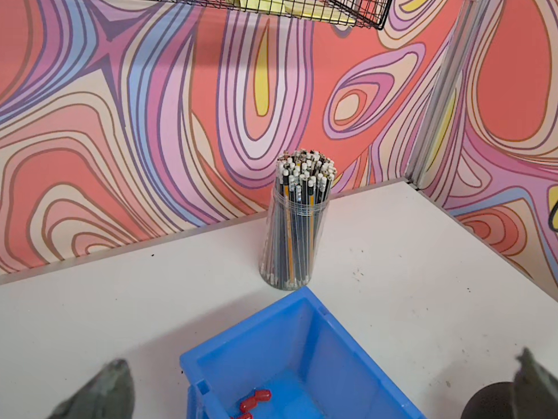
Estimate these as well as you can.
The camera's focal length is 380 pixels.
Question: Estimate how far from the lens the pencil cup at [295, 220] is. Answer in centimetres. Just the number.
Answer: 52.1

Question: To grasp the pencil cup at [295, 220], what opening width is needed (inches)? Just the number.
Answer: 2.9

